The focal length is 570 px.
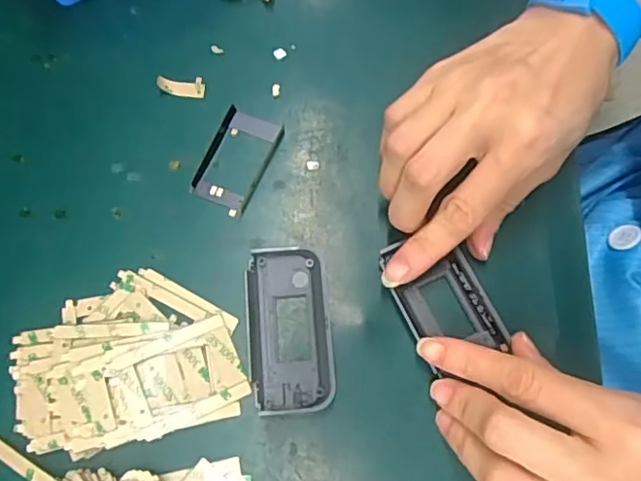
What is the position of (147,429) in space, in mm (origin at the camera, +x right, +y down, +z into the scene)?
(-76, 83, 250)

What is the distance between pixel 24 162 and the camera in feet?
0.977

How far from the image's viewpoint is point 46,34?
0.319 m

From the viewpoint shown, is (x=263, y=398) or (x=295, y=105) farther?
(x=295, y=105)

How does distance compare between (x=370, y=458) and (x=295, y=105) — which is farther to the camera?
(x=295, y=105)

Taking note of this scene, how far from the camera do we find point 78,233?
0.285 m

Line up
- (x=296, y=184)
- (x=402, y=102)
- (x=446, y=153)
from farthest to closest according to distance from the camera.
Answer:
1. (x=296, y=184)
2. (x=402, y=102)
3. (x=446, y=153)

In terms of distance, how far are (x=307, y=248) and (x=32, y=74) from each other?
0.184 meters

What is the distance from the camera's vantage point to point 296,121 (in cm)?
30.4

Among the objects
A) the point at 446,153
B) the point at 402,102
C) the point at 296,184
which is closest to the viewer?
the point at 446,153

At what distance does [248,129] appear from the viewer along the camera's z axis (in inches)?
11.89

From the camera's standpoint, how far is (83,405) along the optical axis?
0.252 meters

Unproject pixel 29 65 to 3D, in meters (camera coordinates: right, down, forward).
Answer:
(-0.162, -0.098, 0.313)

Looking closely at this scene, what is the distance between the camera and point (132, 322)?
265mm

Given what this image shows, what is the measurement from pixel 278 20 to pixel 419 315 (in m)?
0.185

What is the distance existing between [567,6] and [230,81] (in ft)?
0.564

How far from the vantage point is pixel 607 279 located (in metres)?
0.368

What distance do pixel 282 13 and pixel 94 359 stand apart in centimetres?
21.5

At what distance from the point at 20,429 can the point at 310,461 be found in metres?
0.129

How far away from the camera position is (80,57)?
31.6 centimetres

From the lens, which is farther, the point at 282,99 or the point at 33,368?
the point at 282,99

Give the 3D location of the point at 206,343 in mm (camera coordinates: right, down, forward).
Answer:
(-53, 48, 264)

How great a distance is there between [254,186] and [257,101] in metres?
0.050
